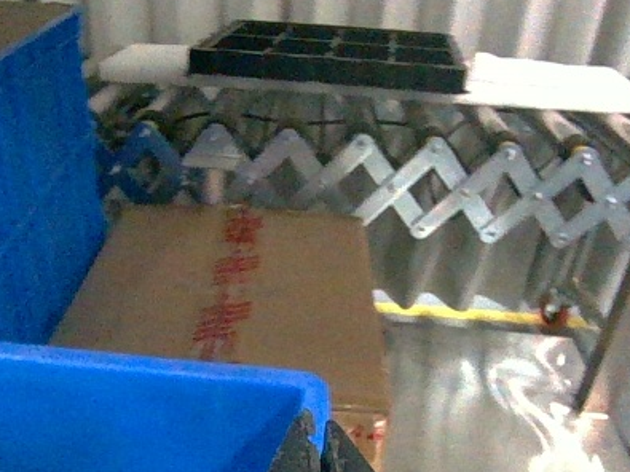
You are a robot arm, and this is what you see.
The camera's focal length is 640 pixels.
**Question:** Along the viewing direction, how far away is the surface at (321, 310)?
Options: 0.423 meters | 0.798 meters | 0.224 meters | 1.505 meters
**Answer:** 0.798 meters

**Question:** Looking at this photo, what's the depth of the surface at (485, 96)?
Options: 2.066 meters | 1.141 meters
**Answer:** 1.141 meters

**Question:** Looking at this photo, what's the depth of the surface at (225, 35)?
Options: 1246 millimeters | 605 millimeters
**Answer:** 1246 millimeters

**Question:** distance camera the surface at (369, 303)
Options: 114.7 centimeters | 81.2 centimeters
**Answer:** 81.2 centimeters

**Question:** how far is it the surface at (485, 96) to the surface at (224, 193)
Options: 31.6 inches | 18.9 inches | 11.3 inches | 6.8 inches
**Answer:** 18.9 inches

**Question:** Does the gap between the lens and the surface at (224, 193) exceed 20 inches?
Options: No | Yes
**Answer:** Yes

